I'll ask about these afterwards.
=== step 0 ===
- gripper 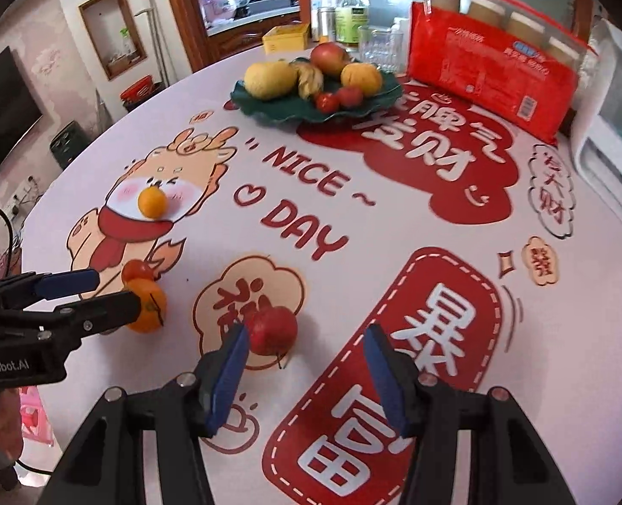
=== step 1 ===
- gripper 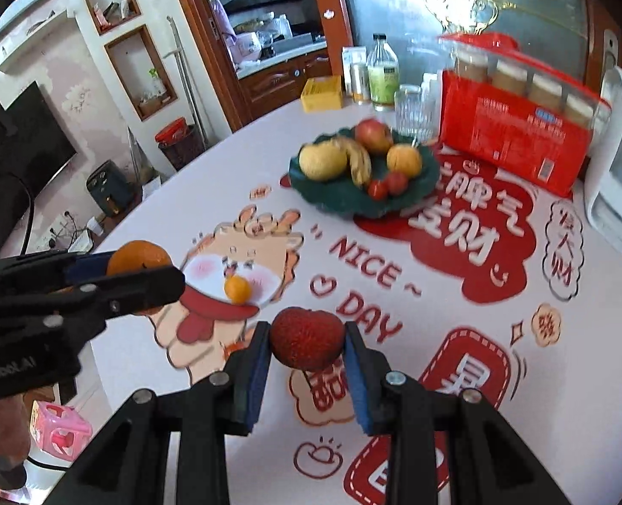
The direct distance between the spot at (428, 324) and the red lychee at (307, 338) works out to 20 cm.
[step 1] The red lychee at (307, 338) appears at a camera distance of 10 cm.
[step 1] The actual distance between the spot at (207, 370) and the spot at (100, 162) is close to 171 cm.
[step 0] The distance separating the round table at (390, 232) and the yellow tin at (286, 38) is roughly 57 cm.
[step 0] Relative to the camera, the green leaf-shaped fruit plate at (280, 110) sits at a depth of 31 cm.
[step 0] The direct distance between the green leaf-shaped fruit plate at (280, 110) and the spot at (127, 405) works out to 34 cm.
